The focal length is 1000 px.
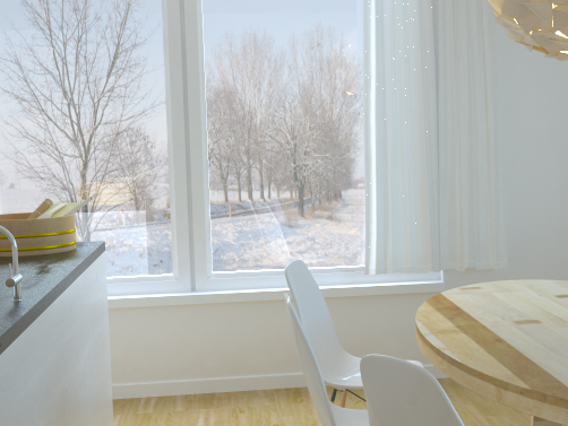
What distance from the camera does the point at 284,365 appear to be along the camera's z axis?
216 inches

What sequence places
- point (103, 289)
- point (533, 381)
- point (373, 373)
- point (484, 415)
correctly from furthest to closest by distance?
point (484, 415), point (103, 289), point (533, 381), point (373, 373)

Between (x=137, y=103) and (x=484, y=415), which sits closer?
(x=484, y=415)

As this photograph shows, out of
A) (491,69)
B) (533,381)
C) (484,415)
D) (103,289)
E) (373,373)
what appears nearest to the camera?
(373,373)

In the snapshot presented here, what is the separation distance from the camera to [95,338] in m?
3.94

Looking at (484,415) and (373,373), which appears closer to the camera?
(373,373)

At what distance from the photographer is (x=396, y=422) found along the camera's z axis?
219 centimetres

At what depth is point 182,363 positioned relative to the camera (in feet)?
17.9

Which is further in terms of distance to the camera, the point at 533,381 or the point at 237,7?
the point at 237,7

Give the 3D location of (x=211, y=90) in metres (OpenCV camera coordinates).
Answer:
(-0.39, -0.65, 5.44)

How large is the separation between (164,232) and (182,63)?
909mm

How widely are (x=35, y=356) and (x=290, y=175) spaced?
9.54 ft

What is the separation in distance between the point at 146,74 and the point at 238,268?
1.15 meters

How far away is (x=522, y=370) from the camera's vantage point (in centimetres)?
269

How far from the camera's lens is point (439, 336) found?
3.18 m

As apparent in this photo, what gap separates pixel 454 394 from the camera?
5.17 metres

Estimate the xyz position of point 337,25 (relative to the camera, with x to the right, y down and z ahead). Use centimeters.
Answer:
(29, -102, 545)

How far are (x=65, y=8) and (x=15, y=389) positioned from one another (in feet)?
10.8

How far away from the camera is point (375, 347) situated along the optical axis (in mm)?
5505

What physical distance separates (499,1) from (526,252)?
8.59 ft

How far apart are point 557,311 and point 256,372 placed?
2.32 meters

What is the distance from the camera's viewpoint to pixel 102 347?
13.6 ft

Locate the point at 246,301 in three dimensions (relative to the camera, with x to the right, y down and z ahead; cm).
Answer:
(-20, 47, 539)
